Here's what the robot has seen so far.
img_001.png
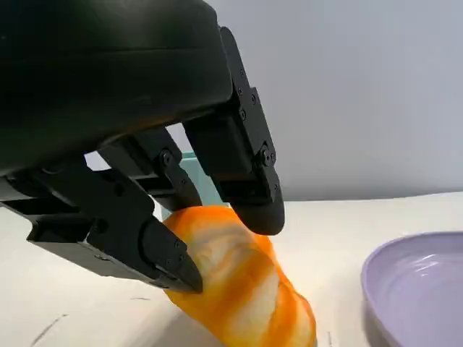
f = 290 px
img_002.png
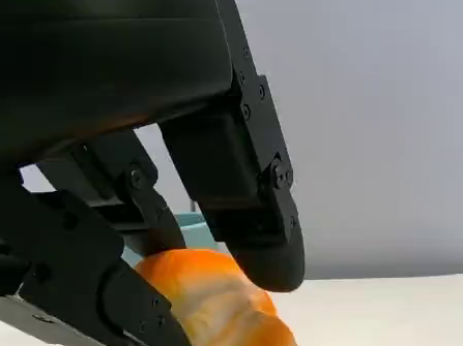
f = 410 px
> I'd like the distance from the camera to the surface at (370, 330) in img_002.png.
31.4 cm.
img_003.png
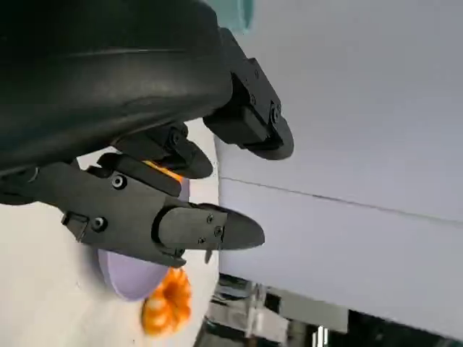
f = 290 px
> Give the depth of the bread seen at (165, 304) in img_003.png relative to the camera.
42.2 cm.
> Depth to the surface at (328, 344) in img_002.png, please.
29.7 cm.
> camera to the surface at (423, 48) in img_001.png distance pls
39.9 cm.
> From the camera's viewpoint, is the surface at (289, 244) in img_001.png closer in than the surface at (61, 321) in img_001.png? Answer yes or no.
No.
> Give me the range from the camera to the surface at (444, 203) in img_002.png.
45.2 cm.
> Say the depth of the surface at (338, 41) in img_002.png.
44.6 cm.
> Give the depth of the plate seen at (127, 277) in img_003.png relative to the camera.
34.1 cm.
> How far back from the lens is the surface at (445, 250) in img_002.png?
46.0 cm.
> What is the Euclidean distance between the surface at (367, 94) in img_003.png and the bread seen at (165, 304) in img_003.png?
49.2 cm.
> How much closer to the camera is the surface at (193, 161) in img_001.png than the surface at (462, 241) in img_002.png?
17.1 cm.
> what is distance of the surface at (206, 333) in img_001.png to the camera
18.0 cm.
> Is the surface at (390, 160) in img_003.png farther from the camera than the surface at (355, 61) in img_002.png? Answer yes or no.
Yes.
